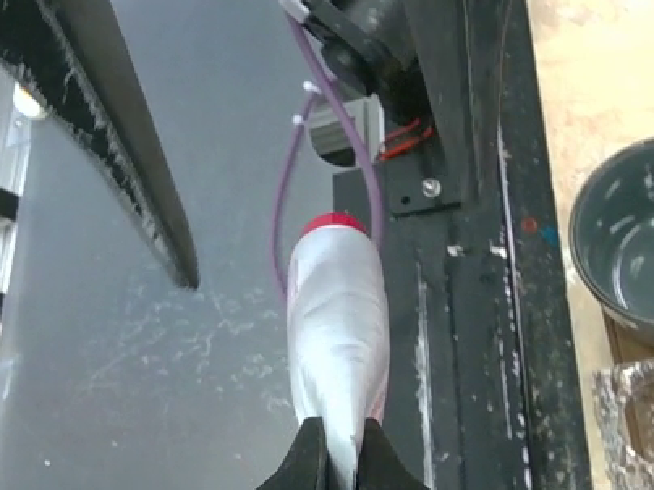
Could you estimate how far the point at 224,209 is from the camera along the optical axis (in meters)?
0.60

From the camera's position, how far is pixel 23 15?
0.12 m

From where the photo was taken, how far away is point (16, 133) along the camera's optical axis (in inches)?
31.66

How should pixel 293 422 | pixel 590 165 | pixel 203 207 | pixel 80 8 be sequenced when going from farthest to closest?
pixel 203 207 > pixel 293 422 > pixel 590 165 > pixel 80 8

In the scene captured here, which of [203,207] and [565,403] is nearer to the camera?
[565,403]

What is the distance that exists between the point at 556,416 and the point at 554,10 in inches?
11.39

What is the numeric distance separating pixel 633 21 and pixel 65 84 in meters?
0.45

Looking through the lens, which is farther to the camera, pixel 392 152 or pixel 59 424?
pixel 59 424

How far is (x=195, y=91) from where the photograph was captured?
668mm

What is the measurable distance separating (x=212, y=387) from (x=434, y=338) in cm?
18.3

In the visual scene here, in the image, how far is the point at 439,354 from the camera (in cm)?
46.1

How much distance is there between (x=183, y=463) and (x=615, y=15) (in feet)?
1.48

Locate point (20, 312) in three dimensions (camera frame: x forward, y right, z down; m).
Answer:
(0.695, -0.298, 0.066)

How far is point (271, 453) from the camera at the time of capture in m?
0.50

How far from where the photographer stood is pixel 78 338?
640 millimetres

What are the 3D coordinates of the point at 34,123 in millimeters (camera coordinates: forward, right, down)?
(794, -325, -135)

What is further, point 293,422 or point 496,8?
point 293,422

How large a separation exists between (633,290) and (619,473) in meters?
0.12

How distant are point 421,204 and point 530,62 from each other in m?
0.13

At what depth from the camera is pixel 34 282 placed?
0.70 m

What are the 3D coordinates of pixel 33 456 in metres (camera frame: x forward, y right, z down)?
(0.620, -0.256, 0.185)

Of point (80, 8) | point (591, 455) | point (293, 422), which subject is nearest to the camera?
point (80, 8)

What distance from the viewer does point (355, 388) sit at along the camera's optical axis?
134 mm
